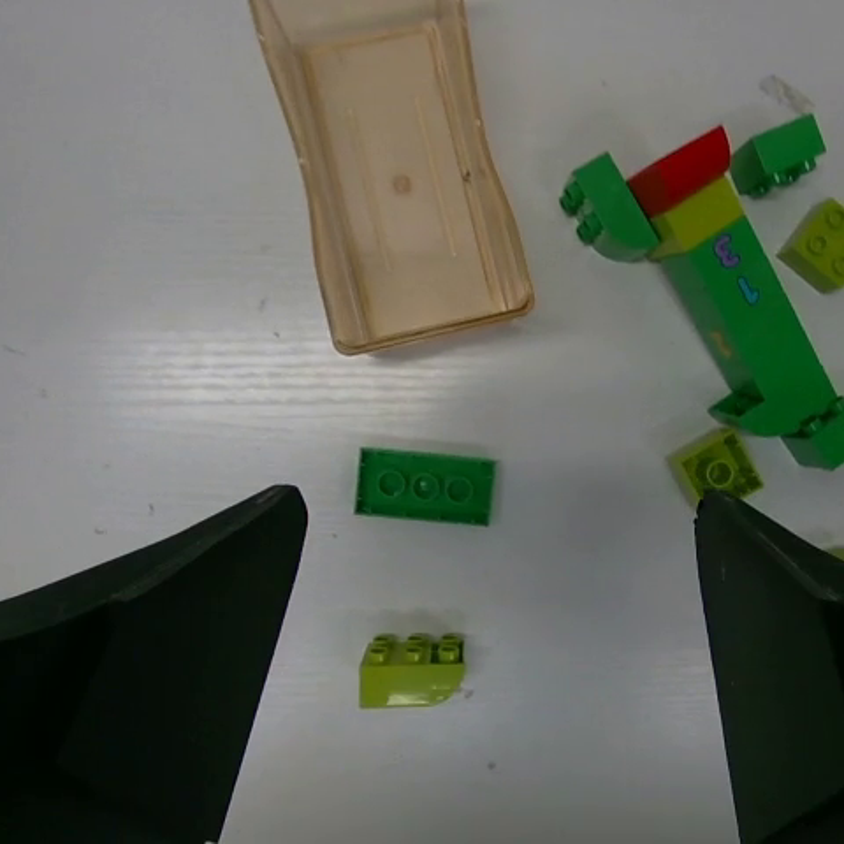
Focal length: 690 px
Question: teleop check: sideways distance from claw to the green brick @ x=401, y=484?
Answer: 0.047 meters to the left

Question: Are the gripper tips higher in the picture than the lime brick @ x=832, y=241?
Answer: No

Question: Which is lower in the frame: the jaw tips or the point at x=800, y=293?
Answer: The jaw tips

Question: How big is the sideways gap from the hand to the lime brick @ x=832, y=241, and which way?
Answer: 0.157 meters to the right

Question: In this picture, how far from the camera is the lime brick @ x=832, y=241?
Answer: About 0.329 meters

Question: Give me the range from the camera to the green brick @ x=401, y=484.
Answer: About 0.323 meters

